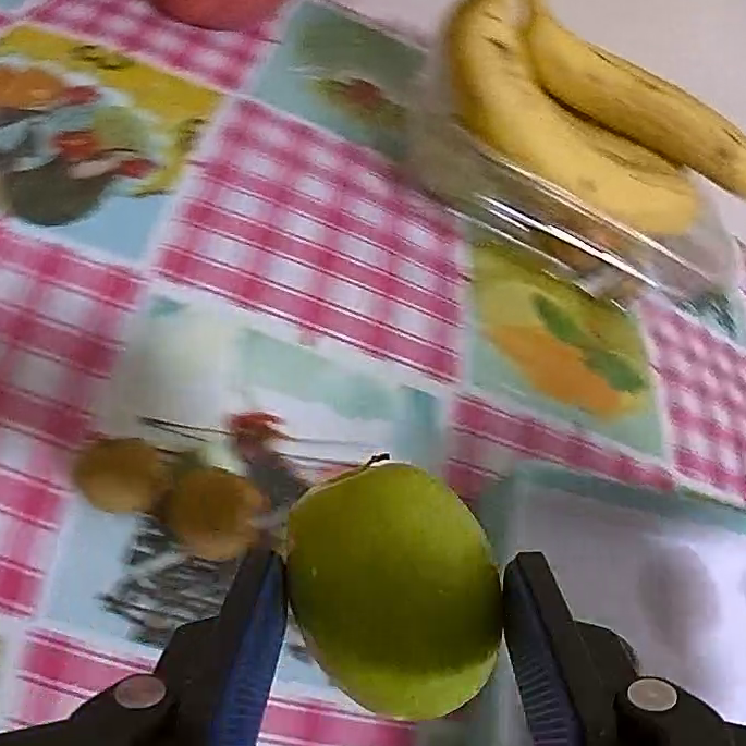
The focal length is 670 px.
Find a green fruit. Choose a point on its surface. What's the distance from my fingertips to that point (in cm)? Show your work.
Where the fingertips would meet: at (385, 563), depth: about 13.1 cm
Green fruit: at (390, 574), depth: about 10.6 cm
Ahead = object depth - fingertip depth = 10.6 - 13.1 = -2.5 cm
Right of the fingertips: about 0.1 cm
Down from the fingertips: about -0.5 cm
Total distance = sqrt(ahead^2 + right^2 + down^2) = sqrt((-2.5)^2 + 0.1^2 + (-0.5)^2) = 2.6 cm
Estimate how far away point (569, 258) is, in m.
0.317
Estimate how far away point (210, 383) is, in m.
0.223
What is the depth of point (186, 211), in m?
0.248
